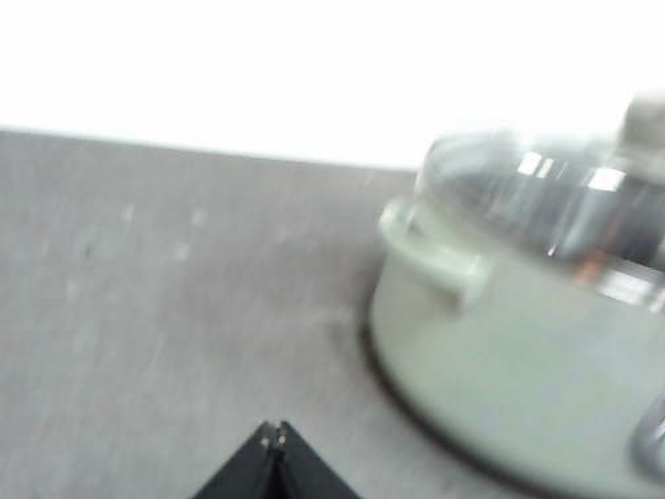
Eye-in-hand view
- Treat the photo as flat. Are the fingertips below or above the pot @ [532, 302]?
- In the photo, the fingertips are below the pot @ [532, 302].
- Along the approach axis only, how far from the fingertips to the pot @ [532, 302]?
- 15.8 centimetres or so.
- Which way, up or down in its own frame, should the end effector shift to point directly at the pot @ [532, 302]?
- It's down in the gripper's frame.
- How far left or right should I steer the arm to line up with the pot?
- Around 12.3 centimetres to the right.
